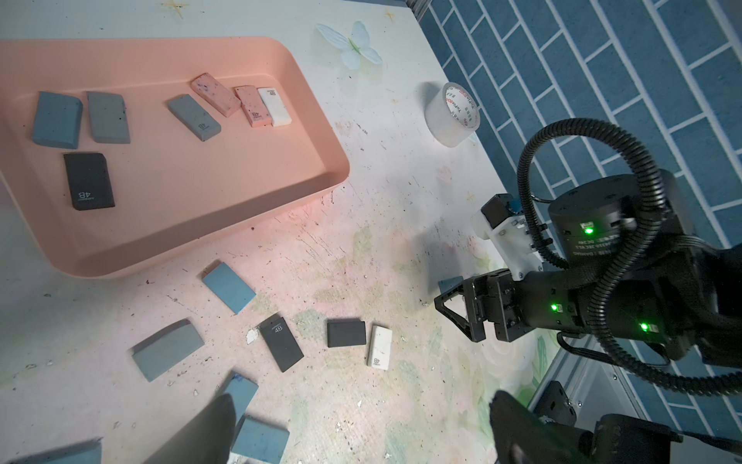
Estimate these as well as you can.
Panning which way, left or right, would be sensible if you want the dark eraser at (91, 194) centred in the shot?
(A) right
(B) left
(B) left
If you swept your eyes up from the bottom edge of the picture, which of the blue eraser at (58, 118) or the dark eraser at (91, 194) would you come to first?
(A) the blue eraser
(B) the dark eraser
(B) the dark eraser
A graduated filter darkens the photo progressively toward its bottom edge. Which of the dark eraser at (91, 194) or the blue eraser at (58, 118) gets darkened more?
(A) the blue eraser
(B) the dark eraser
(B) the dark eraser
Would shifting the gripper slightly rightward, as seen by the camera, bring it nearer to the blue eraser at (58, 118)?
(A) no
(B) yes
(A) no
